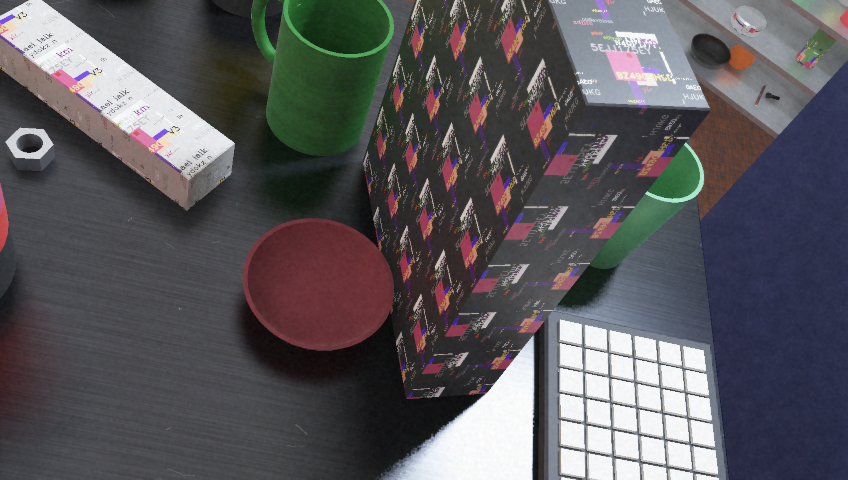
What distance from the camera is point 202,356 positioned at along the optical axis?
0.537 meters

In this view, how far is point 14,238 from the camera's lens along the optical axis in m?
0.548

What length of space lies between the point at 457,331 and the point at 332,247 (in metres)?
0.144

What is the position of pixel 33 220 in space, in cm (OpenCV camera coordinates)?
(-25.4, -1.3, 55.8)

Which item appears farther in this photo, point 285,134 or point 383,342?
point 285,134

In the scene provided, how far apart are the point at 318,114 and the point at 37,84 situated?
0.196m

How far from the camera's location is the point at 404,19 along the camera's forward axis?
75.9 cm

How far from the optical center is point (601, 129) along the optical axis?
344mm

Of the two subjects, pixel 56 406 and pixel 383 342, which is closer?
pixel 56 406

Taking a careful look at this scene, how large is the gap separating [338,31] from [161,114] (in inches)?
5.76

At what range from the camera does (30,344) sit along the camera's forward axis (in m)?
0.513

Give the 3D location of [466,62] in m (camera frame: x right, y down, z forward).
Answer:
(0.022, -0.093, 0.448)

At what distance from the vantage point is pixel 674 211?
0.590 m

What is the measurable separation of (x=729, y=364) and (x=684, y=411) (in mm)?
312

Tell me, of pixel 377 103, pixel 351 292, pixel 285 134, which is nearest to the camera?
pixel 351 292

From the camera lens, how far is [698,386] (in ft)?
1.977

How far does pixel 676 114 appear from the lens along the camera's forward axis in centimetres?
34.5

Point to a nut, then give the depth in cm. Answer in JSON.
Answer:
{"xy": [30, 140], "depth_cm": 58.3}

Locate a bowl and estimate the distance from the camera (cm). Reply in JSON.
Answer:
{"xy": [318, 284], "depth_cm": 58.3}
